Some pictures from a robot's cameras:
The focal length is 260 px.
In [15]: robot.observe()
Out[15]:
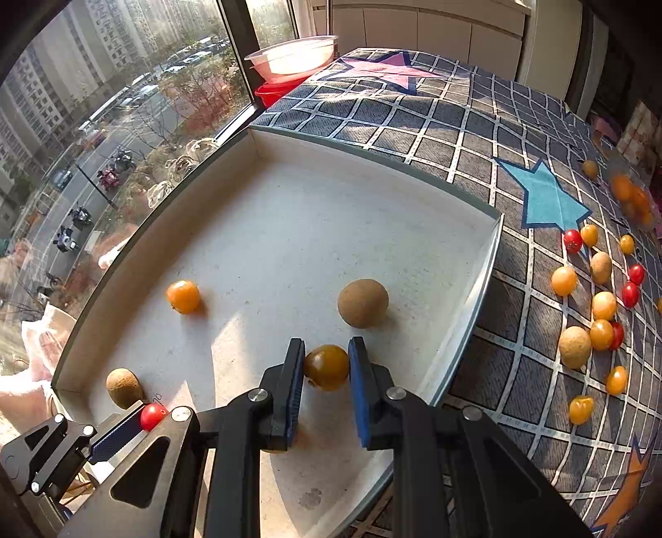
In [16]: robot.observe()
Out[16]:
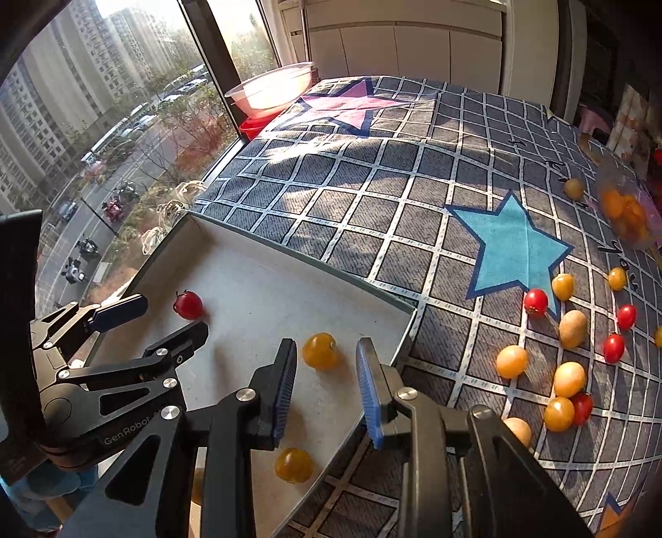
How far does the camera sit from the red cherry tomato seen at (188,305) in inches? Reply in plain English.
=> 6.8 in or so.
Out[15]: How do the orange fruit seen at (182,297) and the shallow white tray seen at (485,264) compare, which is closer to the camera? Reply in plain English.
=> The shallow white tray, by the look of it.
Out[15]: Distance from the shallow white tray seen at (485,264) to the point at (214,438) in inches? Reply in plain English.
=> ~5.6 in
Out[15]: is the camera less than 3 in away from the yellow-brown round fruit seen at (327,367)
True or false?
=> false
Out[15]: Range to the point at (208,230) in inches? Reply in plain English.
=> It's roughly 7.0 in from the lens.
